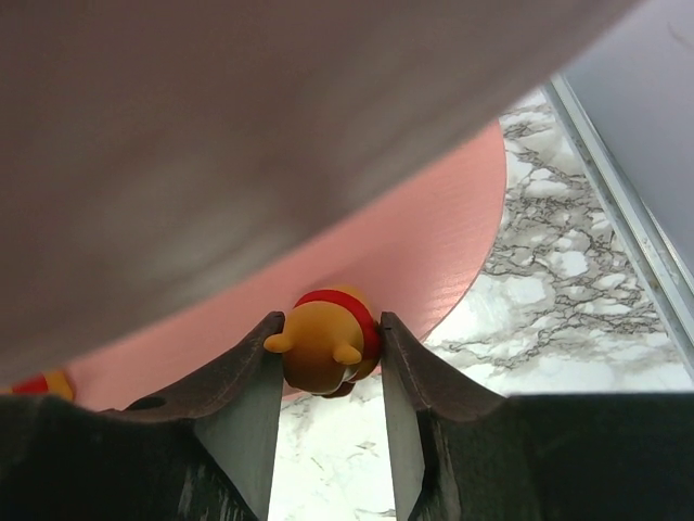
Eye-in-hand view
Depth estimate for point (479, 341), please.
approximately 339 mm
Of point (574, 139) and point (399, 384), which is a longer way from the camera?
point (574, 139)
What's the spatial distance between point (574, 139) and point (399, 384)?
approximately 367 mm
